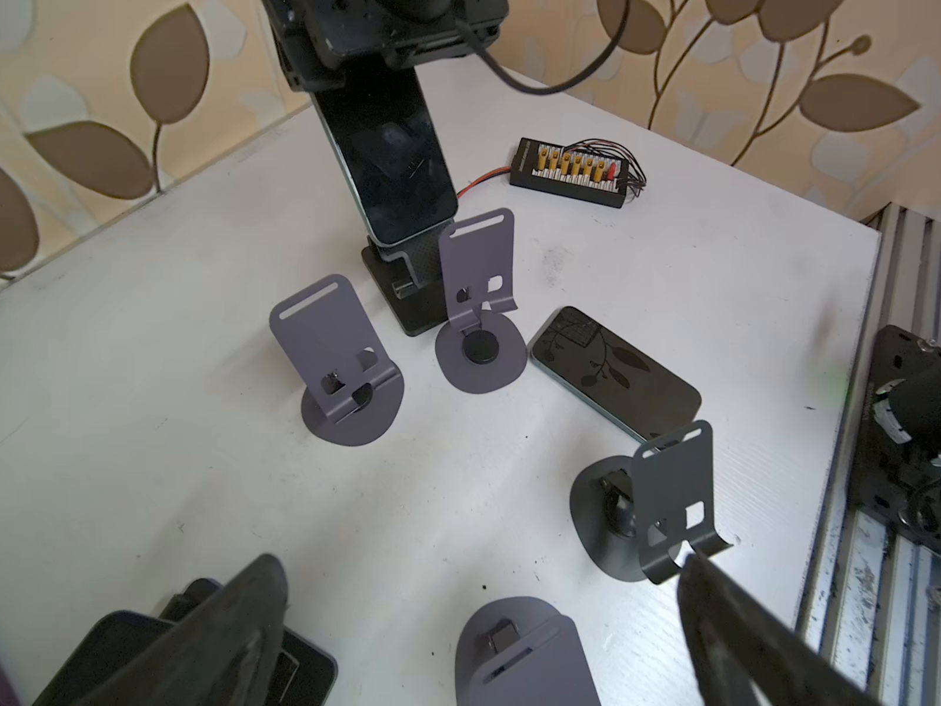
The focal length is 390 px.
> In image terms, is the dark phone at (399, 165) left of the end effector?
Yes
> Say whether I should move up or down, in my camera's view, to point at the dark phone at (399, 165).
up
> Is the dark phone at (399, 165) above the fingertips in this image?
Yes
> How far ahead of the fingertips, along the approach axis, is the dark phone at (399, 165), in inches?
9.2
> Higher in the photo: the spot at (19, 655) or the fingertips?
The fingertips
